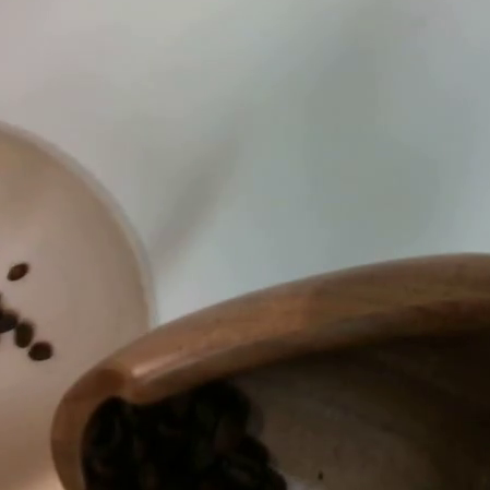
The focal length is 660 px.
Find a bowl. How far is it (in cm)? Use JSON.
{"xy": [43, 215], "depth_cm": 39.8}
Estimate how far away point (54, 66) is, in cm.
41.3
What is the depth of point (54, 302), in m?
0.393
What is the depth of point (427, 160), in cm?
43.5
